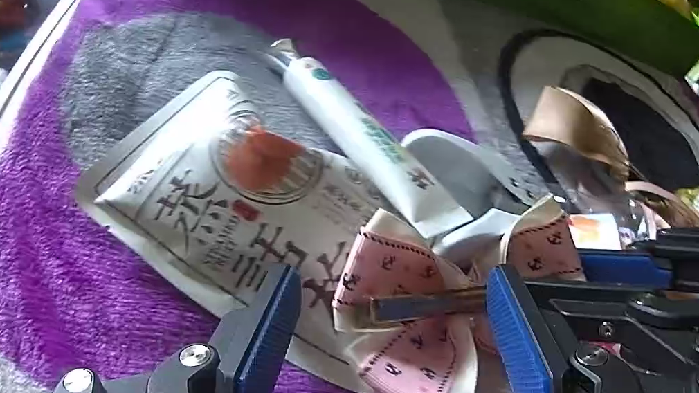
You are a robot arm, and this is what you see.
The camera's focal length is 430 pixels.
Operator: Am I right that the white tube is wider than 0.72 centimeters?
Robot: Yes.
